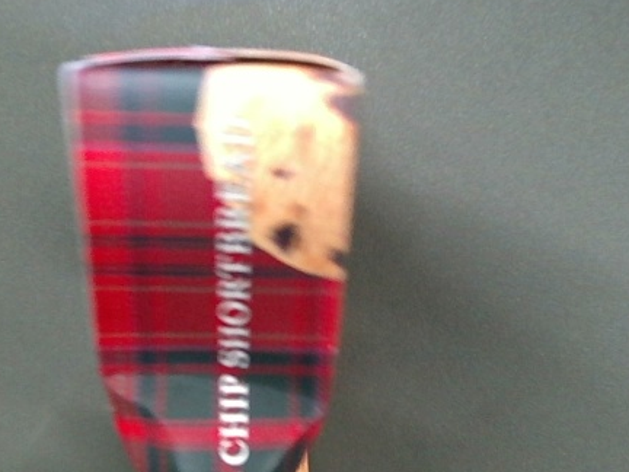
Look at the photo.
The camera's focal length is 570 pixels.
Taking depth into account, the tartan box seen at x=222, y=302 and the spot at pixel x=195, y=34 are 8 cm apart.
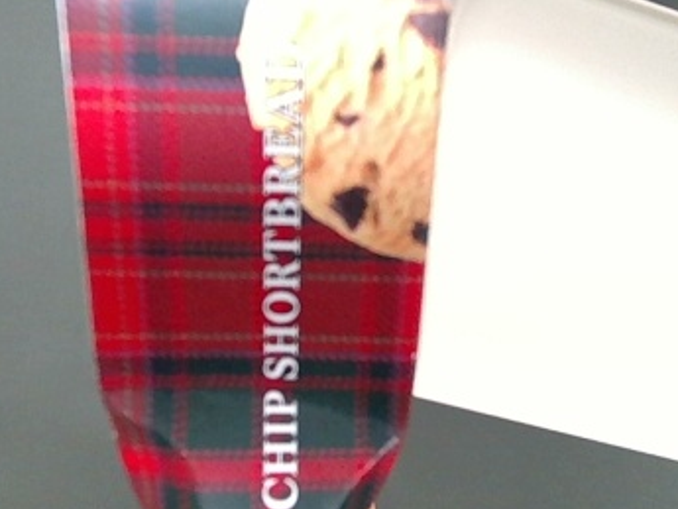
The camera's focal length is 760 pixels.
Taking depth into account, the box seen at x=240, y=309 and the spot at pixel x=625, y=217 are 42 cm apart.
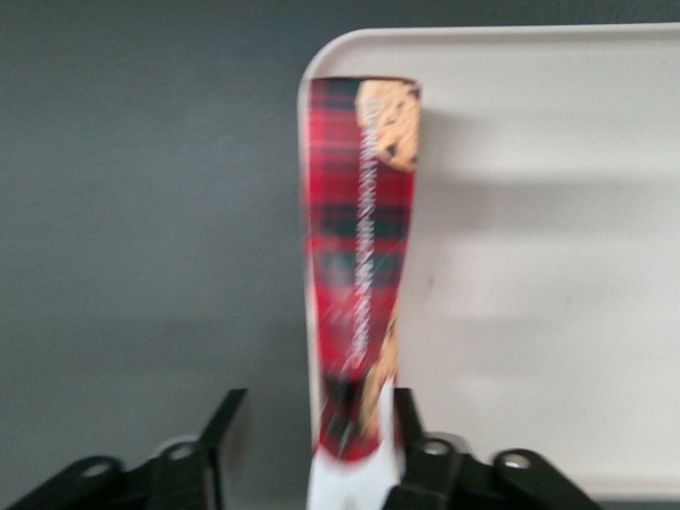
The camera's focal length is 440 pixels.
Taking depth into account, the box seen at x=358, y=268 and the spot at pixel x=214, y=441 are 7 cm apart.
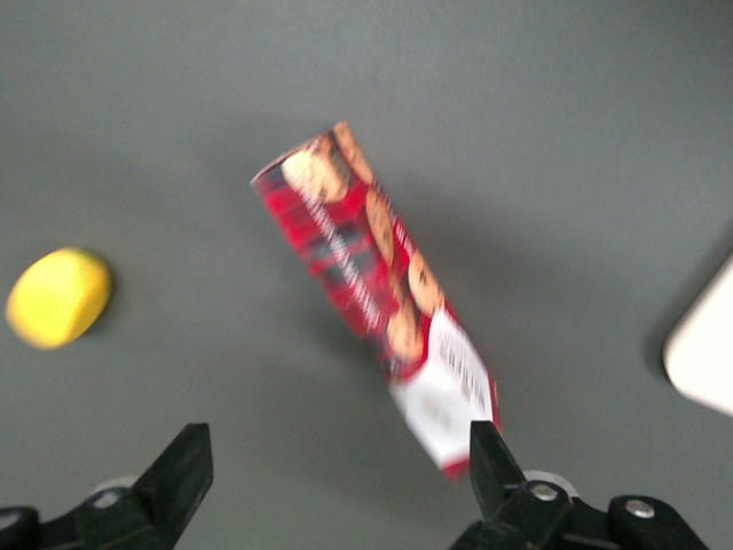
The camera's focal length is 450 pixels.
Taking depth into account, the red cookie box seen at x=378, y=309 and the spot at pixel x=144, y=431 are 28 cm apart.
